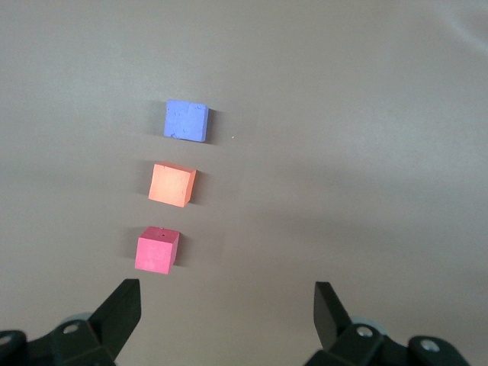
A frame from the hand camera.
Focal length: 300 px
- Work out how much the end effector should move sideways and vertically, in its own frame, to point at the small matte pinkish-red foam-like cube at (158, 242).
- left 14.3 cm, down 6.4 cm
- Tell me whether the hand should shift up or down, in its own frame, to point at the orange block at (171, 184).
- up
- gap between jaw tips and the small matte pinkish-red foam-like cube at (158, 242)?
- 37.6 cm
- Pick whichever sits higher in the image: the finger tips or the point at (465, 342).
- the finger tips
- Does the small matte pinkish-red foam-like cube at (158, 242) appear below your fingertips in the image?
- no
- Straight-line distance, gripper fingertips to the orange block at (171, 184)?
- 35.5 cm
